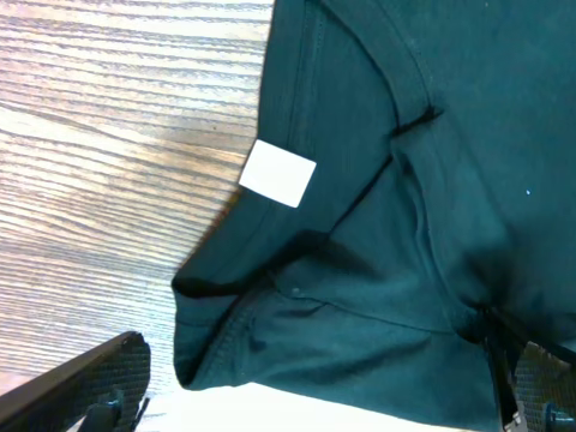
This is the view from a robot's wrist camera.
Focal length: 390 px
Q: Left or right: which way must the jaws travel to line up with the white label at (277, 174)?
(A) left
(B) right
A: A
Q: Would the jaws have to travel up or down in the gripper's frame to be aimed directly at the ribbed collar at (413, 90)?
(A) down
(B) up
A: B
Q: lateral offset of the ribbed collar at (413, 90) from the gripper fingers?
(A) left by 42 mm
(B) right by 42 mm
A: B
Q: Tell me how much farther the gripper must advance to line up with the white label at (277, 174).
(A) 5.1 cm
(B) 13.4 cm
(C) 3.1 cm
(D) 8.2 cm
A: B
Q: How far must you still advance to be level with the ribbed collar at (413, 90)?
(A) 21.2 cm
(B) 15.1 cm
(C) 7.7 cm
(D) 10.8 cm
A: B
